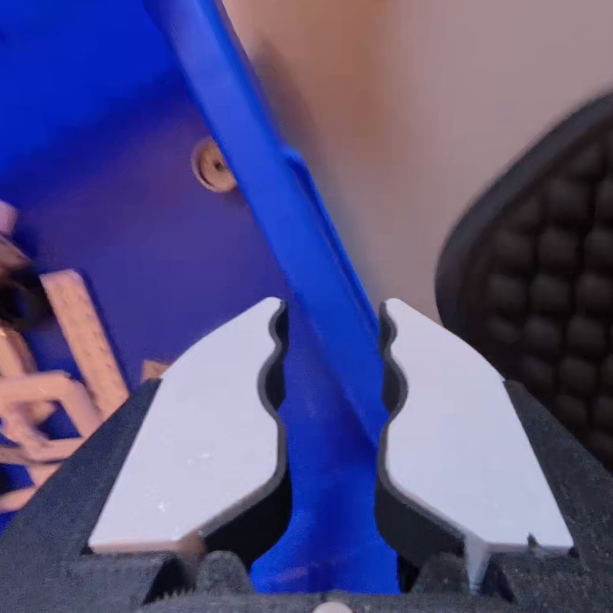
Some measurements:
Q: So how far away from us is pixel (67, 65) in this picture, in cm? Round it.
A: 15 cm
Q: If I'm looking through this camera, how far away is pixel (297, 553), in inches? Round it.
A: 7 in
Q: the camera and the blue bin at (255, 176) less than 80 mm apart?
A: No
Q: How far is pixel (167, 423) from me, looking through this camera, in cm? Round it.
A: 8 cm
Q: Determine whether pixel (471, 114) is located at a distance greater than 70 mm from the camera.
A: Yes
